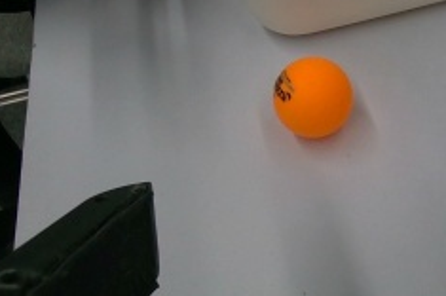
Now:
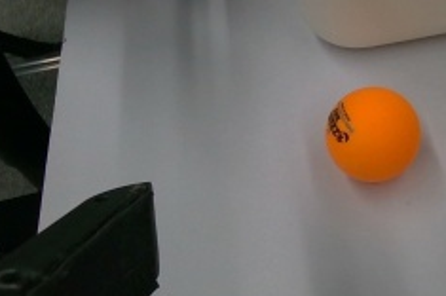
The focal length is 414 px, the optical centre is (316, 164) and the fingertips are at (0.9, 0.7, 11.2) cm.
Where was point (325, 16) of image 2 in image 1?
[267, 5]
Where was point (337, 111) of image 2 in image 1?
[280, 77]
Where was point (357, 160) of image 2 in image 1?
[300, 115]
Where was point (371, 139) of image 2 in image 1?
[309, 95]
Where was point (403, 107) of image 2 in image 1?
[337, 71]
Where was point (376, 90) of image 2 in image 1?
[313, 58]
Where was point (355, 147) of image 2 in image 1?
[297, 104]
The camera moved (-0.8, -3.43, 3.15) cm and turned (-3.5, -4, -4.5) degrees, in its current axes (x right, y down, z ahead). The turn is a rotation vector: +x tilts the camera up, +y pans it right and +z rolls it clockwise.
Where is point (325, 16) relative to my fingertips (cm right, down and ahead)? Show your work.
In image 1: (267, 5)
Lens distortion: small
With the camera's turn undone = (267, 5) rotated by (3.5, 4, 4.5) degrees = (309, -26)
Disparity in y = -26 - 16 = -42 px
Pixels from centre = -26 - 164 = -190 px
Depth = (focal length * move down - pixels from centre * move ahead) / disparity = (414 * (-3.43) - (-190) * 3.15) / (-42) = (-1420.02 - (-598.5)) / (-42) = -821.52 / (-42) = 19.6 cm
Right of the camera = (x - centre x) * depth / focal length = (325 - 316) * 19.6 / 414 = 0.4 cm
Down from the camera = (y - centre y) * depth / focal length = (16 - 164) * 19.6 / 414 = -7.0 cm
Offset = (right, down, depth) - fingertips = (0.4, -7.0, 19.6) - (0.9, 0.7, 11.2) = (-0.5, -7.7, 8.4) cm
Between the fingers? no
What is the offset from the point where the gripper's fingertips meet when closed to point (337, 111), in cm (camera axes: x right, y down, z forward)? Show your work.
In image 1: (280, 77)
Lens distortion: small
With the camera's turn undone = (280, 77) rotated by (3.5, 4, 4.5) degrees = (317, 49)
Disparity in y = 49 - 111 = -62 px
Pixels from centre = 49 - 164 = -115 px
Depth = (focal length * move down - pixels from centre * move ahead) / disparity = (414 * (-3.43) - (-115) * 3.15) / (-62) = (-1420.02 - (-362.25)) / (-62) = -1057.77 / (-62) = 17.1 cm
Right of the camera = (x - centre x) * depth / focal length = (337 - 316) * 17.1 / 414 = 0.9 cm
Down from the camera = (y - centre y) * depth / focal length = (111 - 164) * 17.1 / 414 = -2.2 cm
Offset = (right, down, depth) - fingertips = (0.9, -2.2, 17.1) - (0.9, 0.7, 11.2) = (0.0, -2.9, 5.9) cm
Between the fingers? no
